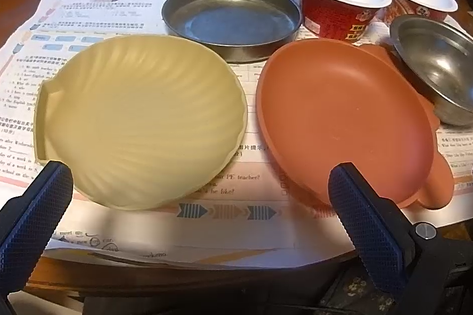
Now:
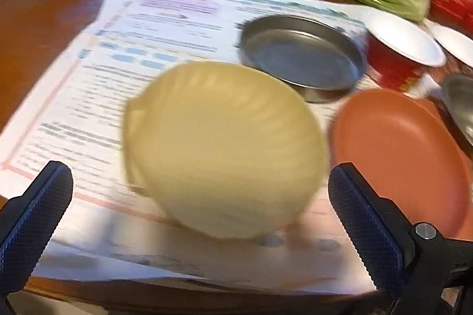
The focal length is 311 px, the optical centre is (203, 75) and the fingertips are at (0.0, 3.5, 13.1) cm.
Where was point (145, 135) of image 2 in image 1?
[63, 115]
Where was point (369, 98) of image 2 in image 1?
[304, 49]
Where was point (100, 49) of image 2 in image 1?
[32, 42]
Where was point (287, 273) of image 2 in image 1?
[216, 245]
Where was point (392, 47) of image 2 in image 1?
out of view
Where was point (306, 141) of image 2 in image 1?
[227, 101]
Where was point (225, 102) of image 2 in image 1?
[145, 73]
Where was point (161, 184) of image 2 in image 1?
[80, 161]
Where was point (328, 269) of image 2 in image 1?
[267, 240]
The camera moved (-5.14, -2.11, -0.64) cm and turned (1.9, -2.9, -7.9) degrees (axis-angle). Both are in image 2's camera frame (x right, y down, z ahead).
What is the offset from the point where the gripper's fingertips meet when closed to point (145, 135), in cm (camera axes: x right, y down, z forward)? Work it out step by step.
Same point in image 1: (63, 115)
Lens distortion: too large to triangulate
Depth ≈ 22.0 cm
Right of the camera ≈ -4.2 cm
Down from the camera ≈ 4.4 cm
Offset = (right, down, depth) − fingertips = (-4.2, 4.4, 22.0) − (0.0, 3.5, 13.1) = (-4.2, 0.9, 8.9) cm
Between the fingers? no
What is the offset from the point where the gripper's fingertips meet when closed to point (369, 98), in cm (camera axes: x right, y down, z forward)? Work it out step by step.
Same point in image 1: (304, 49)
Lens distortion: too large to triangulate
Depth ≈ 24.7 cm
Right of the camera ≈ 14.7 cm
Down from the camera ≈ 2.0 cm
Offset = (right, down, depth) − fingertips = (14.7, 2.0, 24.7) − (0.0, 3.5, 13.1) = (14.7, -1.5, 11.6) cm
Between the fingers? no
